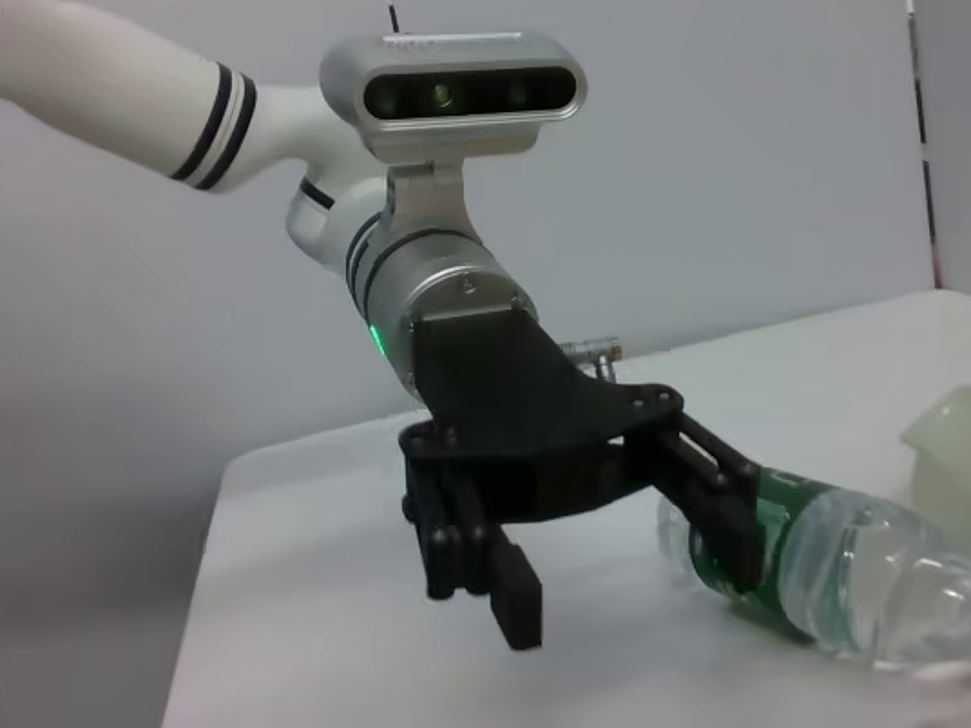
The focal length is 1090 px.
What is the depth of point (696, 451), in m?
0.34
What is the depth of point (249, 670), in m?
0.51
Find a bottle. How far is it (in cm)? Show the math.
Position in the image: (866, 578)
Edges: (836, 652), (886, 501)
Size in pixels = √((886 - 836)² + (652 - 501)²) = 159 px
Physical size ≈ 6.2 cm
Distance = focal length · physical size / size in pixels = 1090 · 6.2 / 159 = 42.5 cm
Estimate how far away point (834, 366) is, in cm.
78.9
